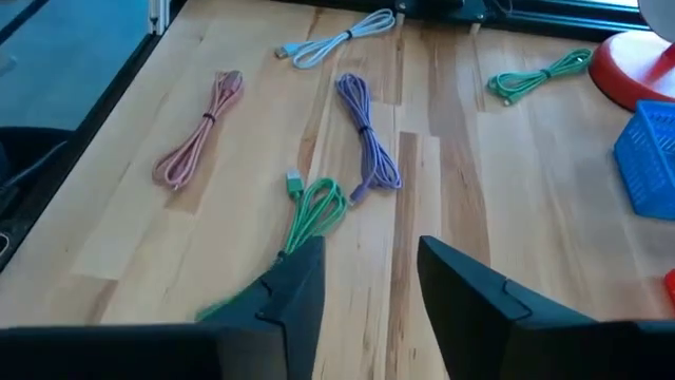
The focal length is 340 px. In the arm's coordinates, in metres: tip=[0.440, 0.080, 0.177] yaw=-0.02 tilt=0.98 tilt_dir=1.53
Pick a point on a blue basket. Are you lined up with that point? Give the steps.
Blue basket: pixel (645, 169)
Going straight down, the gripper lands at: (353, 353)
Offset right in the picture ≈ 0.283 m
Offset up in the picture ≈ 0.156 m
Picture right, in the arm's axes = (cos(yaw), sin(yaw)) = (cos(-0.02), sin(-0.02)) = (1.000, -0.020)
Picture up, in the arm's axes = (-sin(yaw), cos(yaw)) = (0.020, 1.000)
Move = offset right * picture right + offset up * picture up = 0.283 * (1.000, -0.020) + 0.156 * (0.020, 1.000) = (0.286, 0.150) m
Target = tip + move = (0.440, 0.080) + (0.286, 0.150) = (0.726, 0.230) m
Distance to move = sqrt(0.286^2 + 0.150^2) = 0.323 m
Lined up (within 0.02 m)? 0.323 >= 0.02, so no
